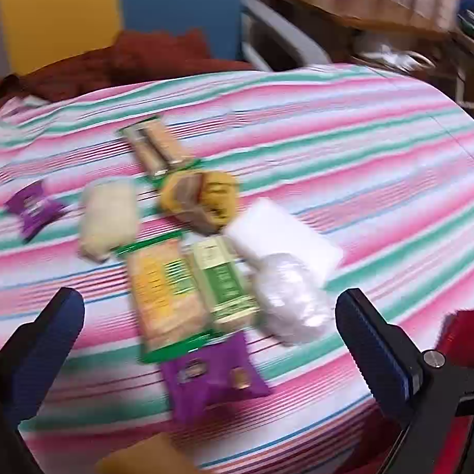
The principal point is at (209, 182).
Estimate where the pale pouch is relative to the camera in 3D, returning x, y, z in mm with axes x right, y down, z forward.
-88, 25, 286
Assuming the axes x right, y down, z forward, what is the location of the white packet in mm relative to the camera?
72, 41, 282
How is the purple sachet positioned relative to the camera? Give its x, y, z in mm, where the axes are x right, y down, z forward.
-180, 19, 303
Please provide the camera-relative position of the yellow-green snack pack as an (x, y, z) triple in mm, using the convention x right, y down, z forward.
-29, 82, 239
